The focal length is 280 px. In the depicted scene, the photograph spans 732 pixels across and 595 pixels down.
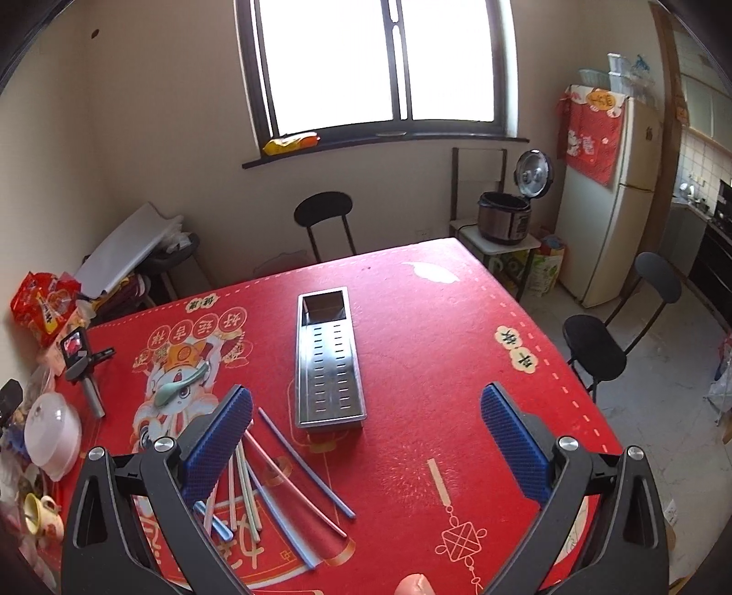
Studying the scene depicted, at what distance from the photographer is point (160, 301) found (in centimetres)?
107.0

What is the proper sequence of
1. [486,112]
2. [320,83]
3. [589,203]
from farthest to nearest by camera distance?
[486,112] → [589,203] → [320,83]

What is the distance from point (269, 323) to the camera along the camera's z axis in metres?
0.57

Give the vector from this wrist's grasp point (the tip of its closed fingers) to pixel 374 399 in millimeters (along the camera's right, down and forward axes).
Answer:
(15, 108, 283)

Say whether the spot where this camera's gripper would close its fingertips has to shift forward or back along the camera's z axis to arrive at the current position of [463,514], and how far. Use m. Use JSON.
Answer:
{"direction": "forward", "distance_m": 0.132}

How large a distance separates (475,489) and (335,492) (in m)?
0.18

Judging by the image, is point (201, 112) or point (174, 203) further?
point (174, 203)

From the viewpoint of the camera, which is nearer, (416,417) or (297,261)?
(416,417)

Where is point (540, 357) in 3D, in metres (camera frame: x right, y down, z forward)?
(0.314, 0.093, 0.424)

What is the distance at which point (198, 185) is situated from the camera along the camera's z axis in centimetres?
109.6

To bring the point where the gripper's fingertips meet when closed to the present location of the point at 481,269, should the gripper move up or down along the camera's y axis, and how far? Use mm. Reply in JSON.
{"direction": "up", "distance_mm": 120}

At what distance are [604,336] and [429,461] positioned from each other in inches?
36.55

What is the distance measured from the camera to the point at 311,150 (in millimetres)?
1125

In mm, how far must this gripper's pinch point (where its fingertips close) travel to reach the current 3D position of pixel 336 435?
289

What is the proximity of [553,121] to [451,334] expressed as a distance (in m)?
1.74

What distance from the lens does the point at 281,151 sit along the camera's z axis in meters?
1.10

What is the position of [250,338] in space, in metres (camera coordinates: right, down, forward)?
(-0.229, 0.069, 0.538)

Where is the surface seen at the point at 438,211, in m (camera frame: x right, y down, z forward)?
(0.417, -0.523, 1.488)

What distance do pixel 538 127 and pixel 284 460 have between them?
1970mm

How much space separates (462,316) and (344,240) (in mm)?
1049

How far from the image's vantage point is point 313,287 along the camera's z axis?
64.6cm

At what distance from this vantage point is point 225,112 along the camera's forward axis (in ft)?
3.06

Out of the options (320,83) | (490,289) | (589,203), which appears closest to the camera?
(490,289)

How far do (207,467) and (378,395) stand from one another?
36.3 centimetres

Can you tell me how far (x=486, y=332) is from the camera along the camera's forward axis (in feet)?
1.60

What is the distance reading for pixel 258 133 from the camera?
42.82 inches

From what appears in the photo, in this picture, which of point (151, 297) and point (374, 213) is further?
point (374, 213)
